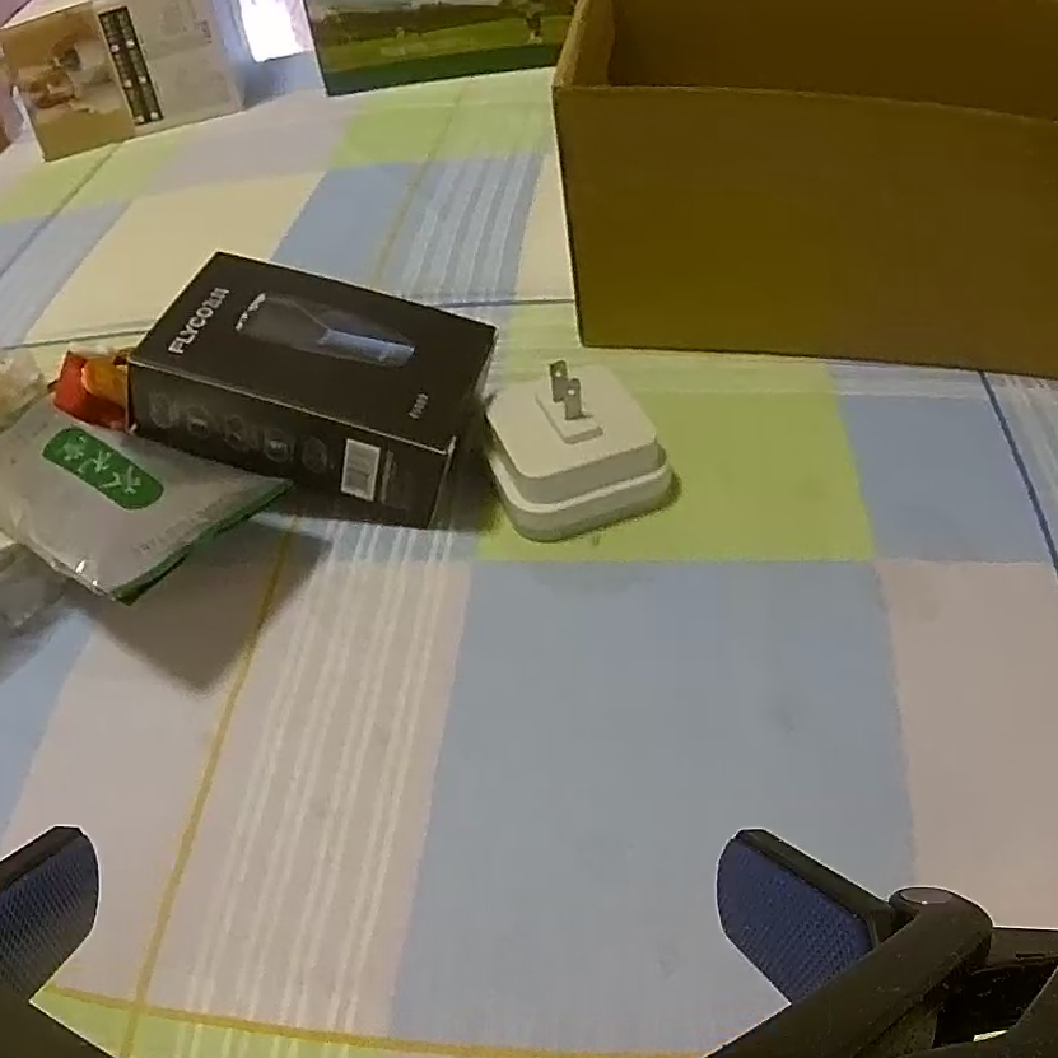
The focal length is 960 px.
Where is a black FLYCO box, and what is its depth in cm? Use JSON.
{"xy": [271, 369], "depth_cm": 34.0}
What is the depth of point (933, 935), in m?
0.078
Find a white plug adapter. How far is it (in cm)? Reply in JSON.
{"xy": [576, 456], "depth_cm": 33.3}
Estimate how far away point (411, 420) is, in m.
0.334
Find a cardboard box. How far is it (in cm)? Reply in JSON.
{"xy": [802, 162], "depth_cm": 31.6}
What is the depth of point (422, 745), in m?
0.300
